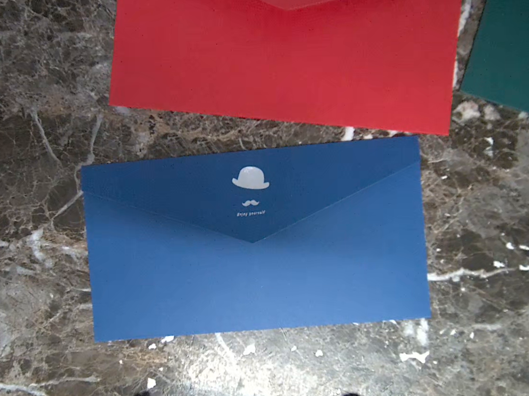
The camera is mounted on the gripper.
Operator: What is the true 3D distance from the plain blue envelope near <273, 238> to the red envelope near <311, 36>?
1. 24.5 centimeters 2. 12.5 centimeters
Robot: 2
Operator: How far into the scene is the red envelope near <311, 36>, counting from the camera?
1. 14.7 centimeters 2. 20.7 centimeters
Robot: 2
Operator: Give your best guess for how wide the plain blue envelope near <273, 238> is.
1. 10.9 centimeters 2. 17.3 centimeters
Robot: 1
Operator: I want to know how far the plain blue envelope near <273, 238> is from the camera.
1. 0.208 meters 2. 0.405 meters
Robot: 1
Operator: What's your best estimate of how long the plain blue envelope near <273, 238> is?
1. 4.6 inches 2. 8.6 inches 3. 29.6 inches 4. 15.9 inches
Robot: 2
